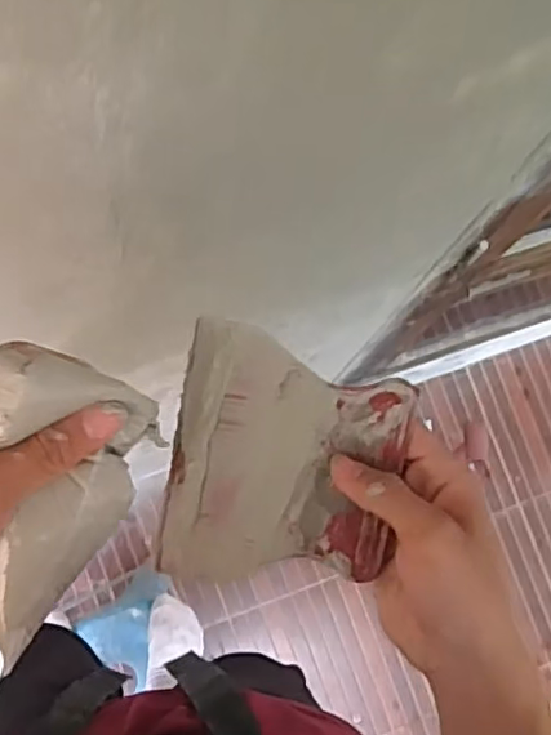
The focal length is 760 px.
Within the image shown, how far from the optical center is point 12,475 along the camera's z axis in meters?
0.276

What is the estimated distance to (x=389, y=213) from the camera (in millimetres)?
719

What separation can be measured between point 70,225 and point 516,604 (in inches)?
65.09

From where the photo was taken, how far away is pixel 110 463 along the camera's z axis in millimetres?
304

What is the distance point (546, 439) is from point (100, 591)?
3.921ft

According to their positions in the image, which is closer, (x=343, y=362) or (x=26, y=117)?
(x=26, y=117)

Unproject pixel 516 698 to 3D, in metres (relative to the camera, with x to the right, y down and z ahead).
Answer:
(0.106, 0.146, 0.318)

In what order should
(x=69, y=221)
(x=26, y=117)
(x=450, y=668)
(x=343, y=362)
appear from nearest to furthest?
(x=450, y=668), (x=26, y=117), (x=69, y=221), (x=343, y=362)

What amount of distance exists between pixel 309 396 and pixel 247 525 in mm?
69

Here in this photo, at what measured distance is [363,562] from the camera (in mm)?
362

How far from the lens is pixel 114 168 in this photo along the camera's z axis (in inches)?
18.70

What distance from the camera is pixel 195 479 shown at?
360mm

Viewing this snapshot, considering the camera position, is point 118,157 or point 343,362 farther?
point 343,362

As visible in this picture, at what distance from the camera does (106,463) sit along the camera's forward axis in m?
0.303

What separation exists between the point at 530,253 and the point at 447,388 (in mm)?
892

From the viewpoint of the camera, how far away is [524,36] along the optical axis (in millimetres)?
525

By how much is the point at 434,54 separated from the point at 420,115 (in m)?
0.071

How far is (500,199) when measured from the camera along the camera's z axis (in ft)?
2.693

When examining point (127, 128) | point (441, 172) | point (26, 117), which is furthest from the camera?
point (441, 172)

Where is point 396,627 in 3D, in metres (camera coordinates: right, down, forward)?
(0.058, 0.125, 0.351)

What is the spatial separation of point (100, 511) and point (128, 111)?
232 millimetres

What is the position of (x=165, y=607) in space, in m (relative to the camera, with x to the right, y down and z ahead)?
(-0.188, 0.415, 1.256)

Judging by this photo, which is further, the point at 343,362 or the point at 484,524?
the point at 343,362
